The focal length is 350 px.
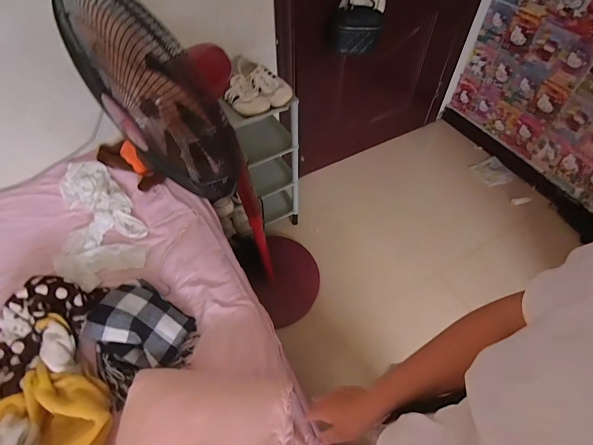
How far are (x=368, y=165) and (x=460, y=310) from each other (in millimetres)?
921

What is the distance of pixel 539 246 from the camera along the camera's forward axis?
175.2 centimetres

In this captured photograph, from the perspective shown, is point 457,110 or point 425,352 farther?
point 457,110

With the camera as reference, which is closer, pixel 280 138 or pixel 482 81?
pixel 280 138

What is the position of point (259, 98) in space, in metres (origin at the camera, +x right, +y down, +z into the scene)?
(-0.124, -0.414, 1.176)

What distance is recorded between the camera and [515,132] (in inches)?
70.69

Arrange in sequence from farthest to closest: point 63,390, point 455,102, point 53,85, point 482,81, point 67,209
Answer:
point 455,102
point 482,81
point 53,85
point 67,209
point 63,390

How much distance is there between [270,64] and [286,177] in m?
0.47

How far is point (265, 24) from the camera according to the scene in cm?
130.6

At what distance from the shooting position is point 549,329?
26.6 centimetres

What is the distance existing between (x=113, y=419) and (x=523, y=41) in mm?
2092

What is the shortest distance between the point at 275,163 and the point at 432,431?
1.29 metres

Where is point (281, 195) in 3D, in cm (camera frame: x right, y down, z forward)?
(-7.3, -13.2, 169.7)

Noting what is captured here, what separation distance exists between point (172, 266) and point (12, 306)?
0.39 m

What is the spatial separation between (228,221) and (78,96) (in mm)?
739

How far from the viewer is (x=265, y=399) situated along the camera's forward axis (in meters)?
0.75

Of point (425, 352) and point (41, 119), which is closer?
point (425, 352)

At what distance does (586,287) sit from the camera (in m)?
0.27

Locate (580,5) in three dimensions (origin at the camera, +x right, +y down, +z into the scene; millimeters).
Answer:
(1102, -843, 1371)

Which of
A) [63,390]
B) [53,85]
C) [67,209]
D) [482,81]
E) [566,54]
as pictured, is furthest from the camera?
[482,81]

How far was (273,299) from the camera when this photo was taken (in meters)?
1.65

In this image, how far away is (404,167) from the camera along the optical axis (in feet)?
6.71

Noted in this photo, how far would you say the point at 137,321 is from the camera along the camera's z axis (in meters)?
0.86
